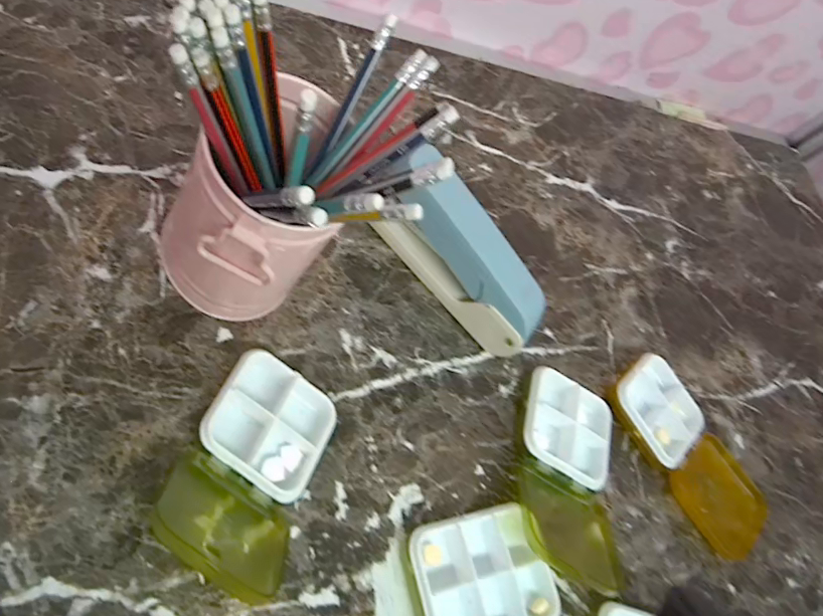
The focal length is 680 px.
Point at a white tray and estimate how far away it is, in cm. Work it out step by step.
Pixel: (271, 418)
Endpoints: (221, 390), (318, 459)
Span in the image = sqrt((318 - 221)^2 + (459 - 390)^2) = 119 px
Physical span ≈ 6.8 cm
Distance from the camera = focal length * physical span / span in the image = 680 * 6.8 / 119 = 38.9 cm
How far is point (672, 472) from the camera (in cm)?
51.1
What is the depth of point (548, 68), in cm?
73.0
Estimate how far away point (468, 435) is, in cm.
45.7
